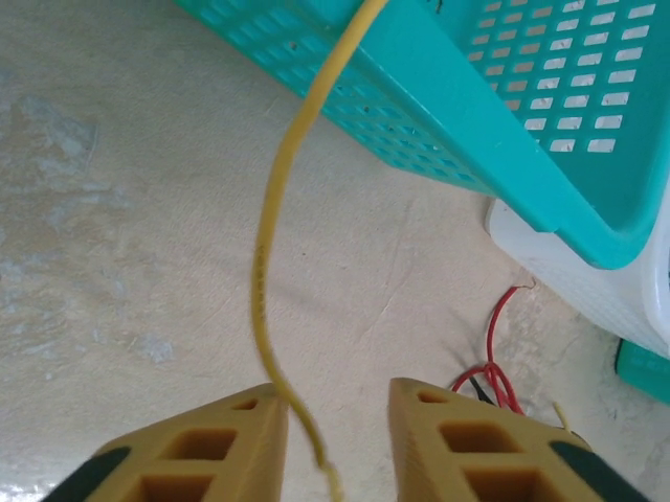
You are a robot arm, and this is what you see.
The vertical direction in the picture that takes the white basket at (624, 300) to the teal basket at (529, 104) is up.
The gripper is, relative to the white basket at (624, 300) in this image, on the left.
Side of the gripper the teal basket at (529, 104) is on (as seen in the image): right
